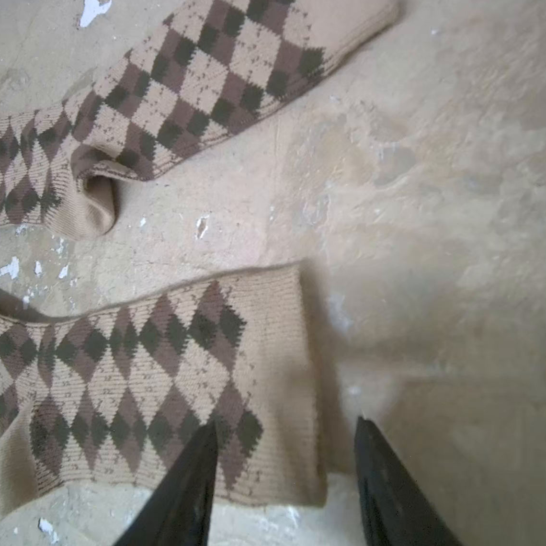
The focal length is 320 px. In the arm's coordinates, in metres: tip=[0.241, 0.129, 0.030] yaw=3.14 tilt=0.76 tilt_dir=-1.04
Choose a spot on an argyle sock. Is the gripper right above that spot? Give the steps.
Argyle sock: pixel (263, 33)
Spot straight below the gripper: (304, 427)
Error right in the picture ≈ -0.017 m
Error up in the picture ≈ 0.148 m
Picture right, in the arm's axes = (cos(yaw), sin(yaw)) = (cos(3.14), sin(3.14)) = (-1.000, 0.002)
Picture up, in the arm's axes = (-sin(yaw), cos(yaw)) = (-0.002, -1.000)
Move = error right × picture right + error up × picture up = -0.017 × (-1.000, 0.002) + 0.148 × (-0.002, -1.000) = (0.017, -0.148) m
Target = tip + move = (0.241, 0.129) + (0.017, -0.148) = (0.258, -0.019) m
Distance to move = √(0.017² + (-0.148)²) = 0.149 m
Lined up (within 0.02 m)? 0.149 ≥ 0.02, so no
